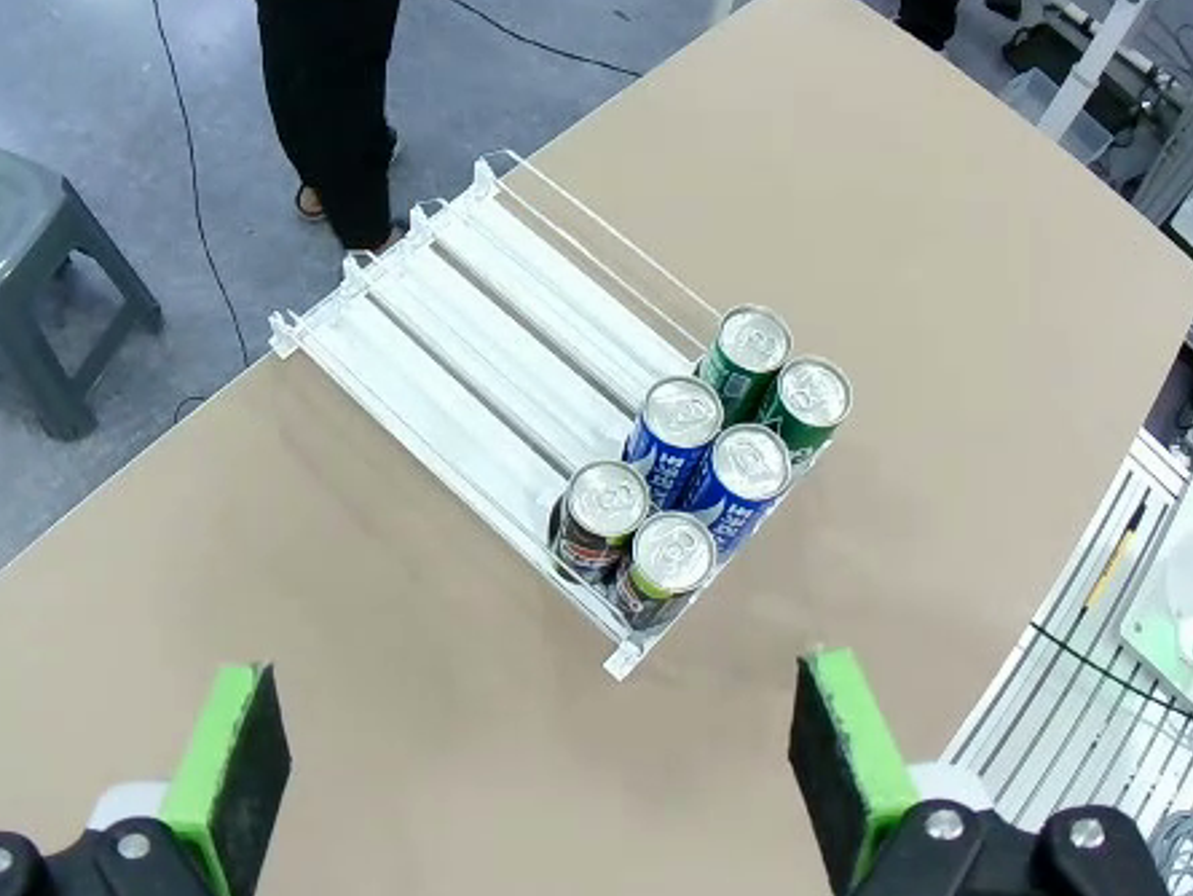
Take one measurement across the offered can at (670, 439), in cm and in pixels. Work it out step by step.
Physical size ≈ 4.6 cm
Opposite edges: (638, 421), (701, 457)
Size in pixels = √((701 - 638)² + (457 - 421)²) = 73 px
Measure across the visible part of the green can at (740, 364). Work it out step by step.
Physical size ≈ 4.4 cm
Opposite edges: (710, 348), (769, 379)
Size in pixels = √((769 - 710)² + (379 - 348)²) = 67 px
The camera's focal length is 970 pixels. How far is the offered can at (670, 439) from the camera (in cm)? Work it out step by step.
Depth = focal length × physical size / size in pixels = 970 × 4.6 / 73 = 61.1 cm
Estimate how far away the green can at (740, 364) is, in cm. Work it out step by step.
Depth = focal length × physical size / size in pixels = 970 × 4.4 / 67 = 63.7 cm
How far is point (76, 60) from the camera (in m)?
2.097
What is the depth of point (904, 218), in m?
0.875
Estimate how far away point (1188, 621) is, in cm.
80.8
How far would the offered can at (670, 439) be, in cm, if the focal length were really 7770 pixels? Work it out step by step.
Depth = focal length × physical size / size in pixels = 7770 × 4.6 / 73 = 489.6 cm
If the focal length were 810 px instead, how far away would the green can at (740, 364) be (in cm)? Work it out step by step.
Depth = focal length × physical size / size in pixels = 810 × 4.4 / 67 = 53.2 cm
